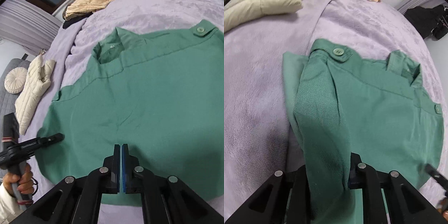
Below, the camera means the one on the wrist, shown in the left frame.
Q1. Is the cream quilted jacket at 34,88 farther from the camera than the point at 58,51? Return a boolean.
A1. False

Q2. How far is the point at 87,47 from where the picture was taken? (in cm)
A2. 33.6 cm or so.

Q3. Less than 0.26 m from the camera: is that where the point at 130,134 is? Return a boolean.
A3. True

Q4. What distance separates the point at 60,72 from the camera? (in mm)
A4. 417 mm, roughly.

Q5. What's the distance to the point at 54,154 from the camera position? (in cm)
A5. 22.2 cm or so.

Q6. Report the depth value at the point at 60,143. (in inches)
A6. 9.2 in.

